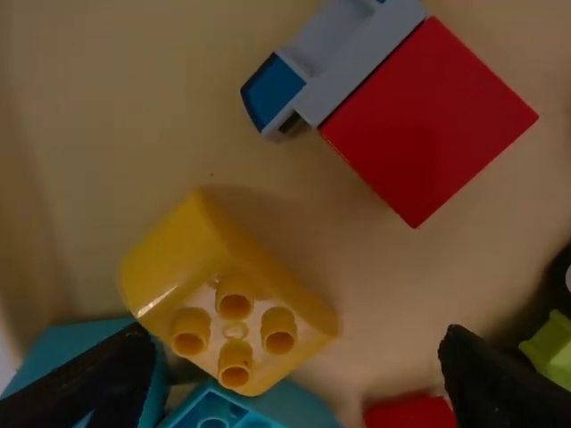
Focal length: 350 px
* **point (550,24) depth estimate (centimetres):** 9
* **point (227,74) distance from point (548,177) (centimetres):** 11
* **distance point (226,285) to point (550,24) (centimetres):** 11
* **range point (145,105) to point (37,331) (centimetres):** 8
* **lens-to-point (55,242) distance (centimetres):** 10
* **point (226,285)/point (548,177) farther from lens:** point (548,177)
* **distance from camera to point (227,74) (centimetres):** 9
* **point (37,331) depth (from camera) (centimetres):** 11
